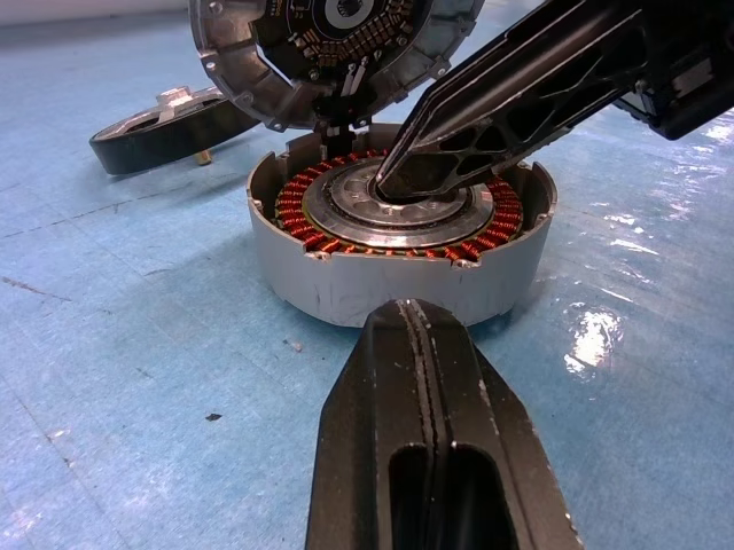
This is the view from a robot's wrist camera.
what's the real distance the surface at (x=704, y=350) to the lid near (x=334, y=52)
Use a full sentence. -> Taking depth into account, the surface at (x=704, y=350) and the lid near (x=334, y=52) are 14.7 centimeters apart.
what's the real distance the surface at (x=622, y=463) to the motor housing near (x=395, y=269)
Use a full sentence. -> Taking depth into account, the surface at (x=622, y=463) and the motor housing near (x=395, y=269) are 6.9 centimeters apart.
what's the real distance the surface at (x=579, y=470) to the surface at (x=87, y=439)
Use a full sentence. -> Taking depth into account, the surface at (x=579, y=470) and the surface at (x=87, y=439) are 11.6 centimeters apart.
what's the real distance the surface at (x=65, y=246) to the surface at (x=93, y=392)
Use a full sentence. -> Taking depth into account, the surface at (x=65, y=246) and the surface at (x=93, y=392) are 7.9 centimeters apart.
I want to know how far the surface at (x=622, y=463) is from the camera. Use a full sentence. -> From where the picture was taken, the surface at (x=622, y=463) is about 10.3 centimeters away.
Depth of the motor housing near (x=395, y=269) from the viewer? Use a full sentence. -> The camera sees the motor housing near (x=395, y=269) at a depth of 11.1 centimeters.
